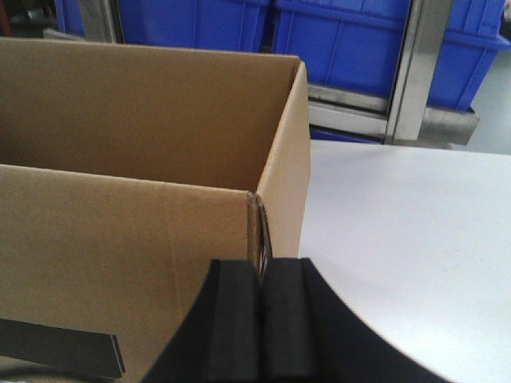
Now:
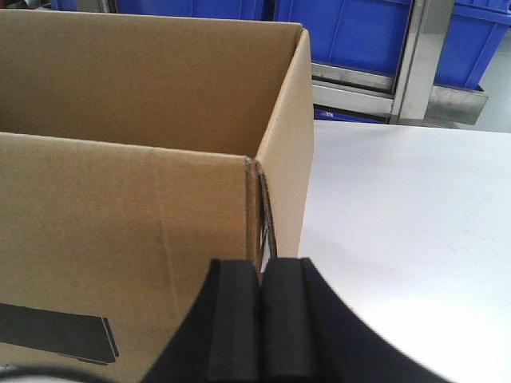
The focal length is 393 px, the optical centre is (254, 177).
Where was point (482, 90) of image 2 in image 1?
[474, 112]
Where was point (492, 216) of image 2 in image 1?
[482, 236]
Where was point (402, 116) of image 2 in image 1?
[396, 137]
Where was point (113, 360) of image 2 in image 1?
[120, 375]
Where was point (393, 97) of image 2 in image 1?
[387, 118]
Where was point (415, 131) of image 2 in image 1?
[409, 151]
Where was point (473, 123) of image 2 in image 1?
[465, 143]
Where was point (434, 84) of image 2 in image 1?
[427, 105]
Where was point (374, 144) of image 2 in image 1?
[369, 163]
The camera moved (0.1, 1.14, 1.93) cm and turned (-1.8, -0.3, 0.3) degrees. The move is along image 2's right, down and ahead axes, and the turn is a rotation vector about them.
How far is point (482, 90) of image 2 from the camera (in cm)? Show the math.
In image 1: (474, 112)
Lens distortion: small
Without the rotation = (474, 112) rotated by (1.8, 0.3, -0.3) degrees = (478, 98)
Shift in y = 98 - 90 = 8 px, too small to triangulate
Depth: about 77.8 cm
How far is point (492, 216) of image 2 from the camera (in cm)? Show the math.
In image 1: (482, 236)
Lens distortion: small
Without the rotation = (482, 236) rotated by (1.8, 0.3, -0.3) degrees = (484, 222)
Shift in x = 484 - 492 = -8 px, too small to triangulate
Depth: about 54.4 cm
